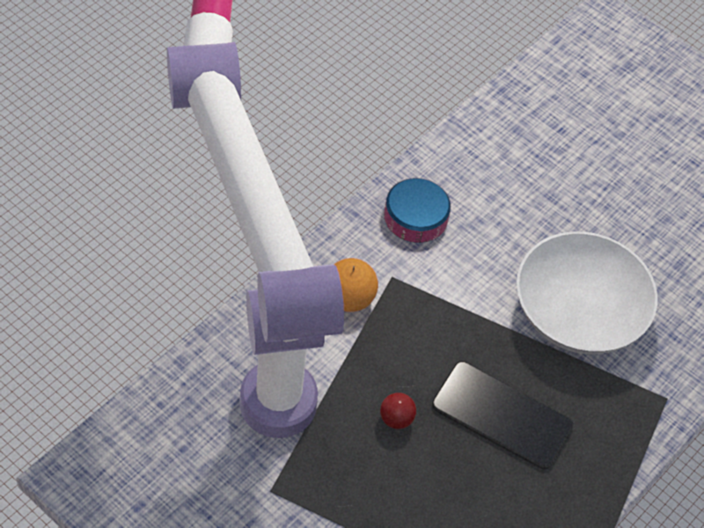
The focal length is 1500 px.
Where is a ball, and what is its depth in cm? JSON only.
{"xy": [398, 410], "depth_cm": 175.2}
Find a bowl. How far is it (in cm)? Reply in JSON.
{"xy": [586, 292], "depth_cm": 191.2}
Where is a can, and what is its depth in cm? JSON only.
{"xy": [417, 210], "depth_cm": 192.5}
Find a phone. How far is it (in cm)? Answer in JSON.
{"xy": [502, 414], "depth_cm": 179.6}
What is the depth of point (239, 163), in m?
1.56
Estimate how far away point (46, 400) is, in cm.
249.3
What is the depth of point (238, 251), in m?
2.69
